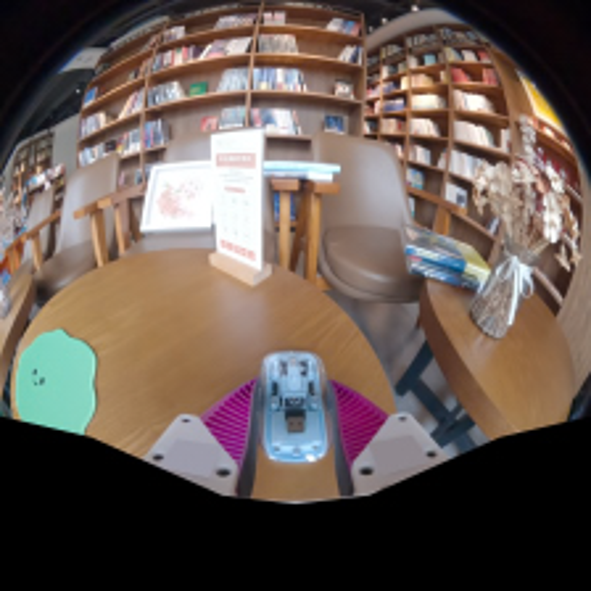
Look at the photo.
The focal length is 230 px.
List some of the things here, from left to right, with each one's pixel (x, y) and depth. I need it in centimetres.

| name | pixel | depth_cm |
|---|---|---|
| white framed picture | [178, 196] | 74.8 |
| white sign | [236, 156] | 26.1 |
| stacked book | [267, 120] | 133.6 |
| brown leather chair | [360, 241] | 77.2 |
| stacked book | [428, 254] | 39.7 |
| stacked book | [428, 127] | 166.5 |

